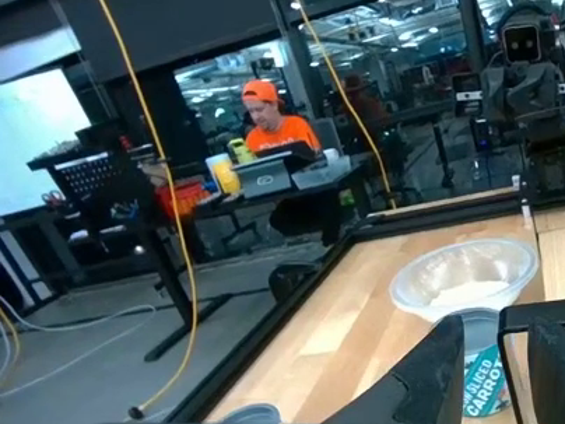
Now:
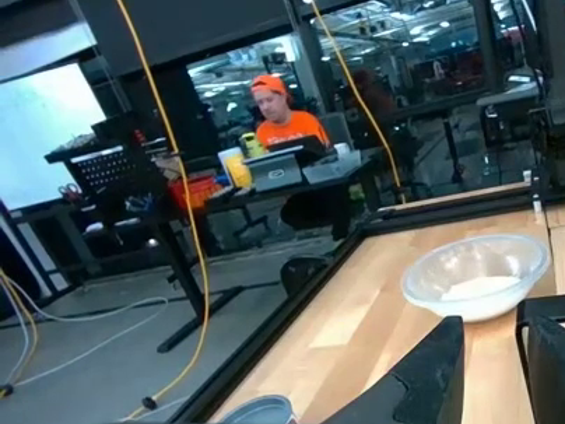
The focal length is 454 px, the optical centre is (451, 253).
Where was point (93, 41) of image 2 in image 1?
[77, 46]
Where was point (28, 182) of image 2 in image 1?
[11, 189]
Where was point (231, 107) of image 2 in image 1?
[219, 112]
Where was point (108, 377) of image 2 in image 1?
[93, 387]
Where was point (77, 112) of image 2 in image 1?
[61, 118]
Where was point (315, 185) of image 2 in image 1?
[304, 191]
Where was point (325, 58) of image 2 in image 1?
[313, 63]
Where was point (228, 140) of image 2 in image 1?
[216, 146]
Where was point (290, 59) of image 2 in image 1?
[278, 64]
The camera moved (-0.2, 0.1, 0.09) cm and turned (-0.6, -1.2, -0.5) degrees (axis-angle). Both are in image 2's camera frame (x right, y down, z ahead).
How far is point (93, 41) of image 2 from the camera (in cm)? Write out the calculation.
In image 1: (77, 46)
Lens distortion: too large to triangulate
Depth by eye ≈ 316.8 cm
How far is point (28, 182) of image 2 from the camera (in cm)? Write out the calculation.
In image 1: (11, 189)
Lens distortion: too large to triangulate
Depth by eye ≈ 329.6 cm
